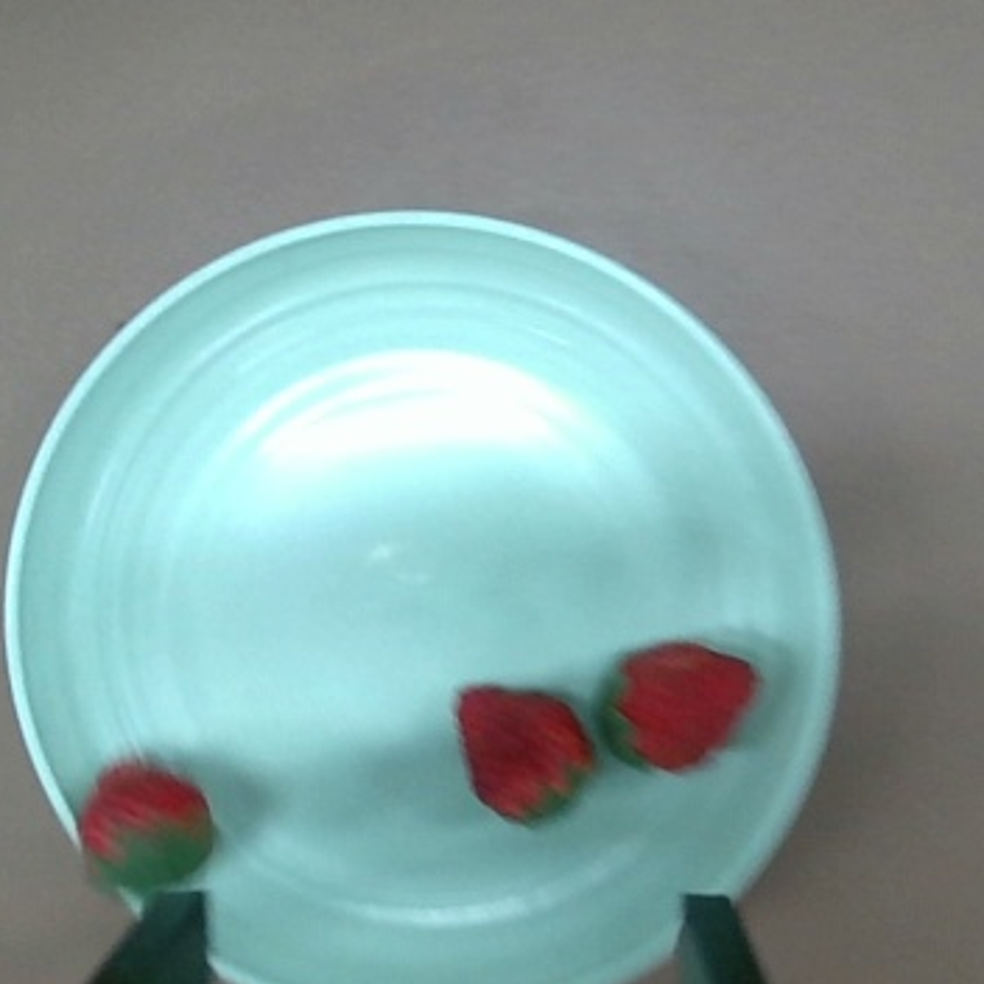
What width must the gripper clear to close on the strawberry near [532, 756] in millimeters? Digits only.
29
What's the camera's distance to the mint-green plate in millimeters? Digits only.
271
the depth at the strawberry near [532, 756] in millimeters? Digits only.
259
